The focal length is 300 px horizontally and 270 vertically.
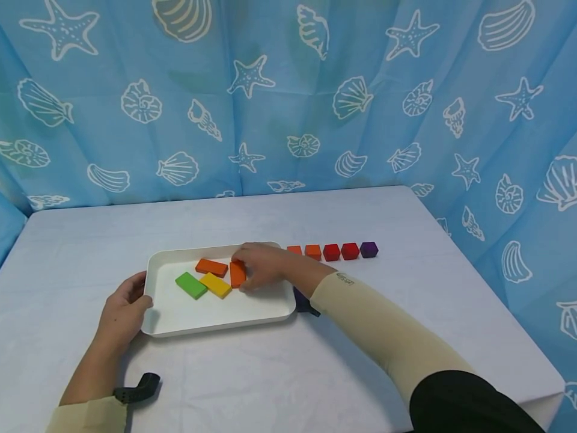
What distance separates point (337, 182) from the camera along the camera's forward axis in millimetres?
840

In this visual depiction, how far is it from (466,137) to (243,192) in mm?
586

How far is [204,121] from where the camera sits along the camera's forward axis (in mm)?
626

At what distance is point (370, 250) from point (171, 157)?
512 mm

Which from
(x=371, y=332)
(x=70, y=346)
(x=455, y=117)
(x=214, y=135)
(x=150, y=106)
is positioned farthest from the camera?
(x=455, y=117)

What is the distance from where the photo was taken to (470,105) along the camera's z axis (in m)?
0.718

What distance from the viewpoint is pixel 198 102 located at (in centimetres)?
59.6

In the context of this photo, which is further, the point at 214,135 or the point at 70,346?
the point at 214,135

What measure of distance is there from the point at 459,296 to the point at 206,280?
52.8 cm

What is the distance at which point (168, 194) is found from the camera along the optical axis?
763mm

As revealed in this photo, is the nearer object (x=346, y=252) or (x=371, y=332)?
(x=371, y=332)

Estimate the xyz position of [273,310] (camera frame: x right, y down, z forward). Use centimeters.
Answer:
(-3.0, 19.7, 56.2)

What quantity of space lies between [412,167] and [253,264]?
0.585m

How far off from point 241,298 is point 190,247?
0.583ft

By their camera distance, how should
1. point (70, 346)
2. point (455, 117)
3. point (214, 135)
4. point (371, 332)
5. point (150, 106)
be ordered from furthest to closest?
point (455, 117)
point (214, 135)
point (150, 106)
point (70, 346)
point (371, 332)

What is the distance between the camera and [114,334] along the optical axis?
17.53 inches

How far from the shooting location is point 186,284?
0.581m

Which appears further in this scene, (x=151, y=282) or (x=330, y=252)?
(x=330, y=252)

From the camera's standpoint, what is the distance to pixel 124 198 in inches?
28.89

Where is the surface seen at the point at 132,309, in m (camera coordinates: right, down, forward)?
(-0.250, 0.165, 0.472)

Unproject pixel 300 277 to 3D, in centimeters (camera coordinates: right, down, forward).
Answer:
(2.0, 11.2, 49.3)

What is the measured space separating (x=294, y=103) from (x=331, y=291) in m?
0.434

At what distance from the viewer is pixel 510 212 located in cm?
64.5
